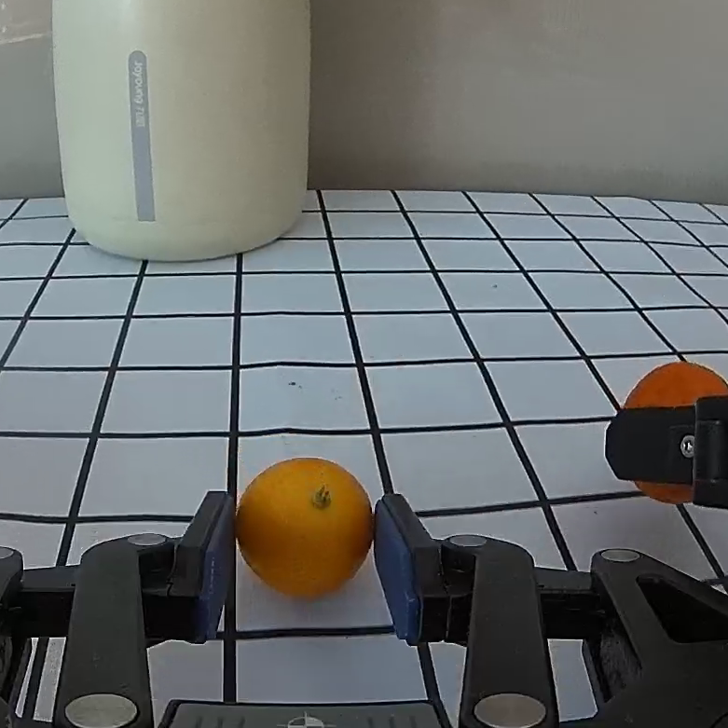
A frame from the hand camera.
How wide does the hand have to open to take the small orange at pixel column 304, row 521?
[A] 30 mm [B] 14 mm [C] 65 mm
[A] 30 mm
In this picture, how far from the camera is the small orange at pixel column 304, row 521?
[A] 239 mm [B] 141 mm [C] 83 mm [D] 49 mm
[B] 141 mm
